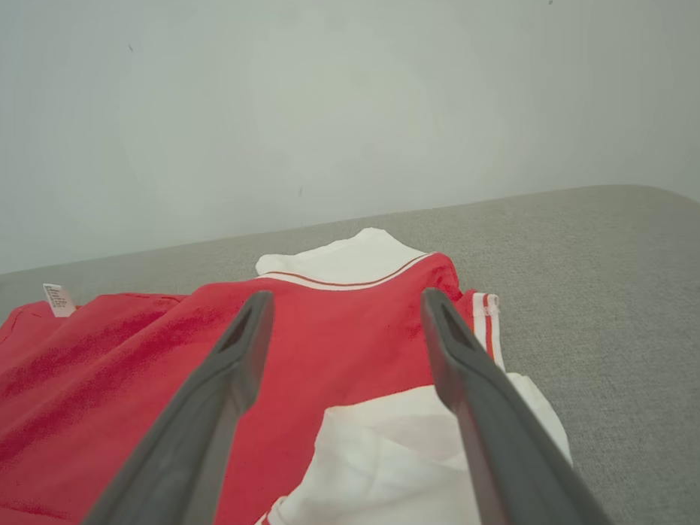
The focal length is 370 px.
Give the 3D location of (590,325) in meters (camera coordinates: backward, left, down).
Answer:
(-0.222, -0.153, 0.039)

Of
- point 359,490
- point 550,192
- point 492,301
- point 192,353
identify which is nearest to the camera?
point 359,490

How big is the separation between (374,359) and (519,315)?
10.6 centimetres

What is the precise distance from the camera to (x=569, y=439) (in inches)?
6.47

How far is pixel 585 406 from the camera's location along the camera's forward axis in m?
0.18

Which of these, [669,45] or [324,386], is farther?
[669,45]

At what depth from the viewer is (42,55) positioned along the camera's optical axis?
0.55 m

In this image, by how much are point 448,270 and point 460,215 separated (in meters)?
0.17

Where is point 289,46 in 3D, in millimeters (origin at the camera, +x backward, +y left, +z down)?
(-527, 83, -298)

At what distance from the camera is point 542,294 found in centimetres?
25.4

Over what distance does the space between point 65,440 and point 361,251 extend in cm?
26.1

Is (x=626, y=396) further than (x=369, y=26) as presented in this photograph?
No

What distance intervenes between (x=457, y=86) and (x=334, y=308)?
42.1 centimetres

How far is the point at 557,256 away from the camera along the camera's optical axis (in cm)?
29.5

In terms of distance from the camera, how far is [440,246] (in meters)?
0.34

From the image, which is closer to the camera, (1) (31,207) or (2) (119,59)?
(2) (119,59)

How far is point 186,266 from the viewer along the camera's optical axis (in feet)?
1.32

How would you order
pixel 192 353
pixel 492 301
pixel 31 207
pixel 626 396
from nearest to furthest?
pixel 626 396 → pixel 492 301 → pixel 192 353 → pixel 31 207

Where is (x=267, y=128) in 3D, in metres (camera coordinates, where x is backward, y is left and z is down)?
(-0.577, 0.125, -0.204)

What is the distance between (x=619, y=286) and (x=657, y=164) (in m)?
0.45

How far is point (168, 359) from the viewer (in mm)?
253

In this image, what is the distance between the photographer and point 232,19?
518mm

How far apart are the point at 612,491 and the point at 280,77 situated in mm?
582
